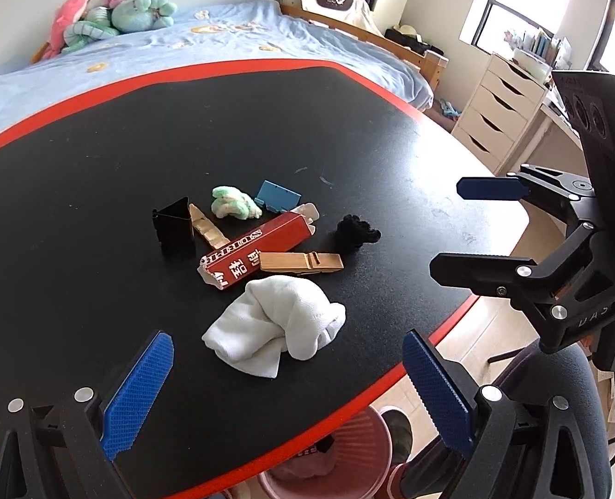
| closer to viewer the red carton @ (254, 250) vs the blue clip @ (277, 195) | The red carton |
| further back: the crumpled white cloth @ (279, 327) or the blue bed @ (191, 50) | The blue bed |
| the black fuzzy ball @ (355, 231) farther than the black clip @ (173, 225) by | 4.8cm |
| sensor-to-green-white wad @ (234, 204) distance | 19.3cm |
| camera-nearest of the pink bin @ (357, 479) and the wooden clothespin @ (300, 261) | The wooden clothespin |
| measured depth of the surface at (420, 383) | 9.0cm |
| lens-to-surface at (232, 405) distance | 13.2cm |
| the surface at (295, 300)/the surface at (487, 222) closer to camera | The surface at (295, 300) |
